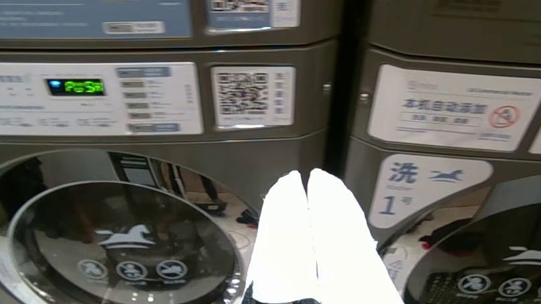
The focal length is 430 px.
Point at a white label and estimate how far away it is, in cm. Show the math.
Pixel: (455, 110)
Opposite edges: (373, 101), (532, 116)
Span in the image = sqrt((532 - 373)^2 + (116 - 101)^2) = 160 px
Real span: about 19.5 cm
Distance = focal length * real span / span in the image = 430 * 19.5 / 160 = 52.4 cm
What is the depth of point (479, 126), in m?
0.549
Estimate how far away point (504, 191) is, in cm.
62.6
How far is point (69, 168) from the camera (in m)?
0.639
